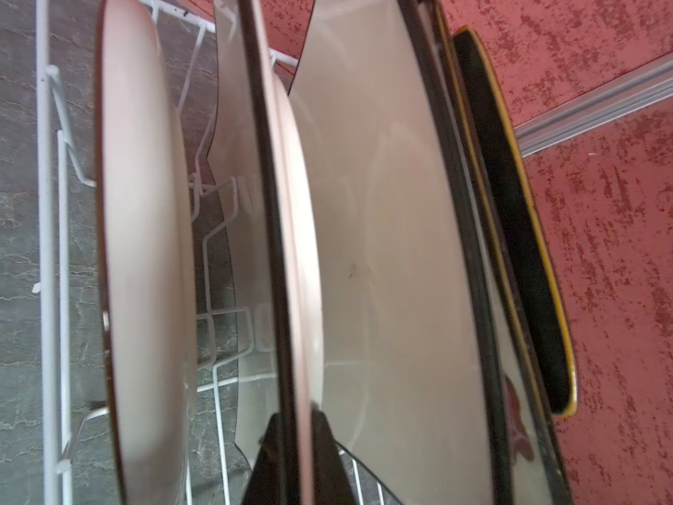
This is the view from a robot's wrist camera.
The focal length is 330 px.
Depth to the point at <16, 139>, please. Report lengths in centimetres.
19.1 centimetres.
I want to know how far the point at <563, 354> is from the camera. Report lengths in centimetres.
16.6 centimetres.
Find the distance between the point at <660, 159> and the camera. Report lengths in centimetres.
43.0 centimetres.
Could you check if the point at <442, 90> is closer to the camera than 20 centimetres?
Yes.
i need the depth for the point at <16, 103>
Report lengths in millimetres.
194 millimetres.
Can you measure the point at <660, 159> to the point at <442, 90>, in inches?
18.9 inches.
